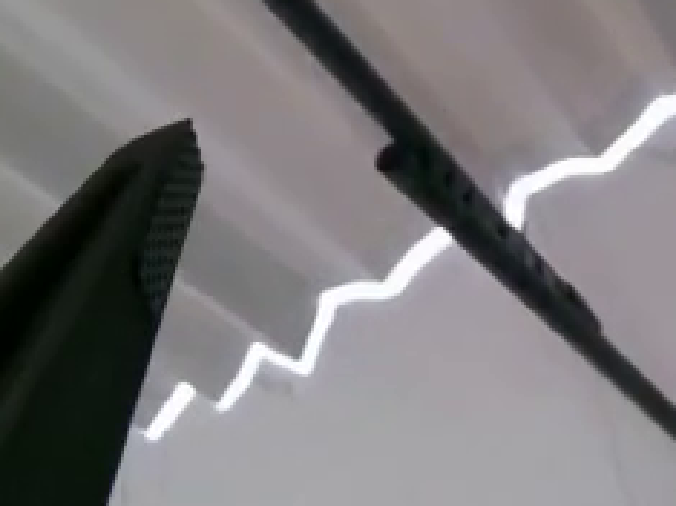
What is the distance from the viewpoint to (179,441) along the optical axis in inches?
66.74

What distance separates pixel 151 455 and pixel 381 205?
62.9 centimetres

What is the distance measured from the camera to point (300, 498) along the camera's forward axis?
1465 millimetres

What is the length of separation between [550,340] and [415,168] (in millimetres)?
814

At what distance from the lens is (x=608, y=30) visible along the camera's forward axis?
1.247m

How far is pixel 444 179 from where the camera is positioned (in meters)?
0.592

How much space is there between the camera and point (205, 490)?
5.243 ft

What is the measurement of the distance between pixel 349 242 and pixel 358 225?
0.040 m

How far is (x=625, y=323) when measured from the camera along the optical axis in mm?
1252

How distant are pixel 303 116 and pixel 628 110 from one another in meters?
0.483

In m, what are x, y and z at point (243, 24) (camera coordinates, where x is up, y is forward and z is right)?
(0.294, 1.197, -0.117)

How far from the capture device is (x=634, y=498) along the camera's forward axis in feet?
3.712

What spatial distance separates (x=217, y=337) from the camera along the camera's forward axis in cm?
163.0

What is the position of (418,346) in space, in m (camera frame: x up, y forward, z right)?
(-0.143, 1.471, 0.130)

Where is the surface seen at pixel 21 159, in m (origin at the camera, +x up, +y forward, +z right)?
(0.130, 1.322, -0.418)

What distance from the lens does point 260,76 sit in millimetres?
1258

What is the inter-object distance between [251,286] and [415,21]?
54.5 centimetres
